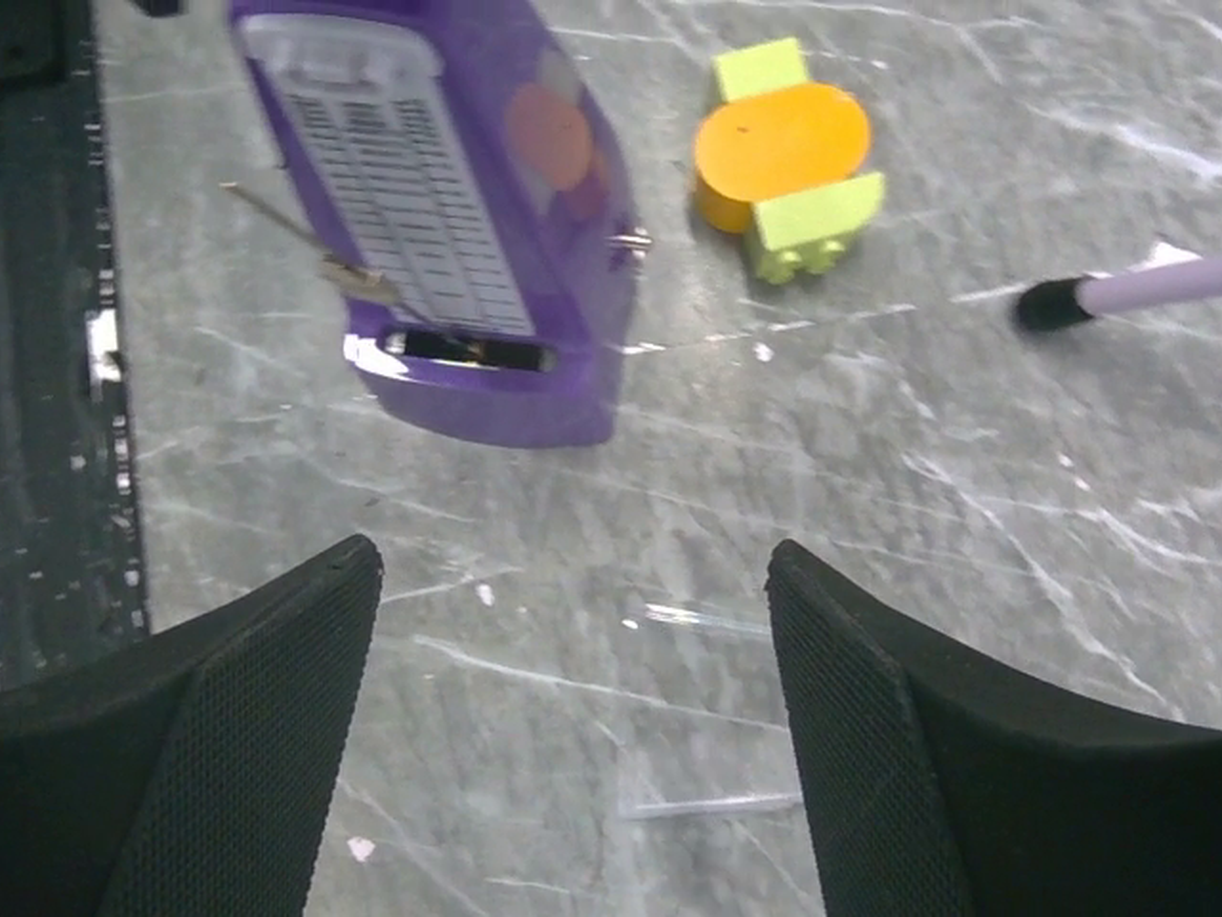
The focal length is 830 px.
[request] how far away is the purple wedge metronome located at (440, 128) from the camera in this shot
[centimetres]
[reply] Its depth is about 16 cm.
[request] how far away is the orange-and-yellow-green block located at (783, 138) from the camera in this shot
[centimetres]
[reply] Its depth is about 30 cm.
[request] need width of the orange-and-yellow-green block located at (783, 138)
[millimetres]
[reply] My estimate is 66 mm.
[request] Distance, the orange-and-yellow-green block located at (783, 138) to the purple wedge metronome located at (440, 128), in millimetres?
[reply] That's roughly 181 mm.
